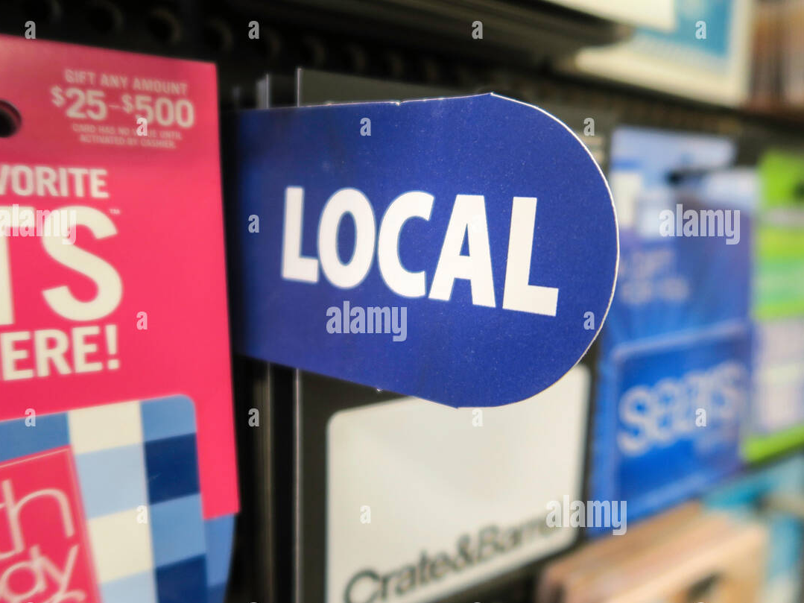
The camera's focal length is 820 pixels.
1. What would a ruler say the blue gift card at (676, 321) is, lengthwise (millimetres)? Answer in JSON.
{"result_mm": 127}
